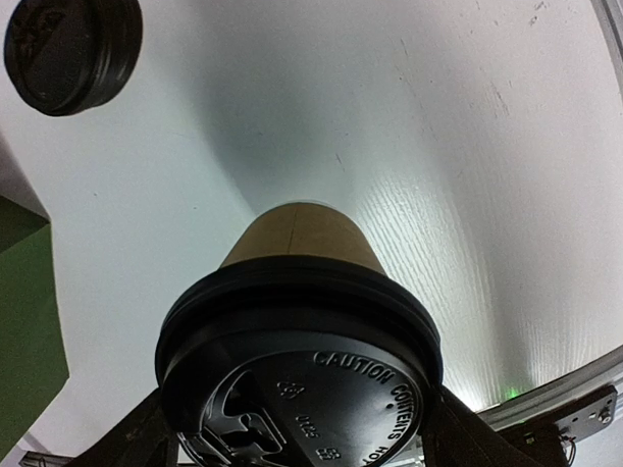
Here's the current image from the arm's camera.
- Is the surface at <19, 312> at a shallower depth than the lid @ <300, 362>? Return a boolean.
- false
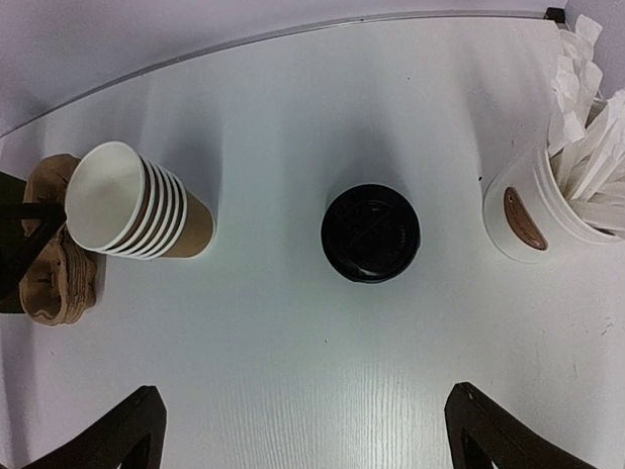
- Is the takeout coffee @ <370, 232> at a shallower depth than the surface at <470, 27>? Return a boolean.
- true
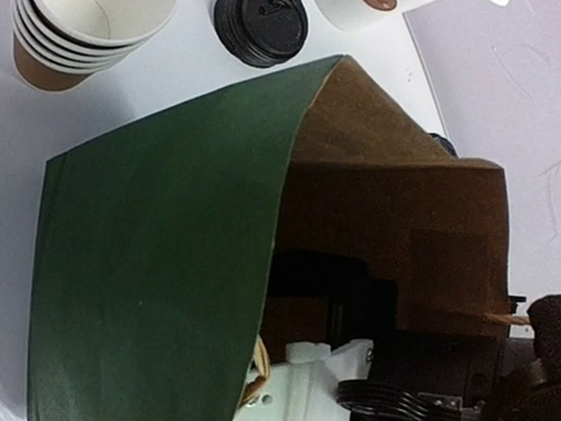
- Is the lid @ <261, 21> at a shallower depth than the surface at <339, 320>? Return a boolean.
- false
